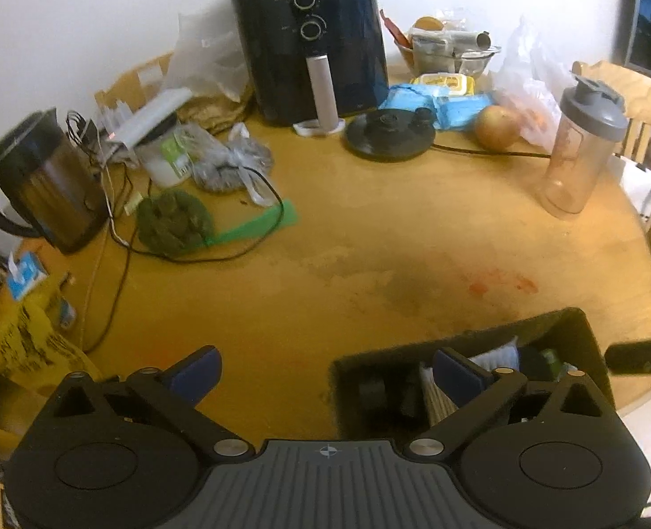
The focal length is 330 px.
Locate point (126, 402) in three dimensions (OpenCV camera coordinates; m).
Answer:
(-0.058, 0.040, 0.078)

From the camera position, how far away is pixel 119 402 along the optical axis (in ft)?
0.252

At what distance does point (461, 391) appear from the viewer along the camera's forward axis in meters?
0.105

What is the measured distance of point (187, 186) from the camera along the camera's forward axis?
0.535m

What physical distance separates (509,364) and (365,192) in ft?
1.025

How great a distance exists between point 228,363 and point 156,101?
47.2 centimetres

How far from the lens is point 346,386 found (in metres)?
0.239

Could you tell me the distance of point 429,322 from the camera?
0.331 meters

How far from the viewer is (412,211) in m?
0.422

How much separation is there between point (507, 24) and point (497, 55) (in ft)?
1.106

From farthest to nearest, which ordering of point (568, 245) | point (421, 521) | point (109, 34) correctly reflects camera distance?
point (109, 34) → point (568, 245) → point (421, 521)

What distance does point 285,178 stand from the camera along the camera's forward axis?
19.68 inches

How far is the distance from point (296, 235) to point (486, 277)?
0.243 metres

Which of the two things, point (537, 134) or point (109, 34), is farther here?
point (109, 34)

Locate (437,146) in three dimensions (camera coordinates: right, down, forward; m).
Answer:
(0.180, -0.192, 0.488)

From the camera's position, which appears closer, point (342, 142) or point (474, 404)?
point (474, 404)

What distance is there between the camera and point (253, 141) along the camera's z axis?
1.758ft

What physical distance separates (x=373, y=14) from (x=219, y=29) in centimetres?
42.6

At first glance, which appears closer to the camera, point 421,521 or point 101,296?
point 421,521

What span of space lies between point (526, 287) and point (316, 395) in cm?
26.4

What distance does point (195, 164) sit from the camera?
0.502 m

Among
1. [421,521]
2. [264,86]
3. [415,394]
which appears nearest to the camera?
[421,521]

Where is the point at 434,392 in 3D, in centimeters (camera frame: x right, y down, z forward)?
(8.2, 9.6, 22.7)
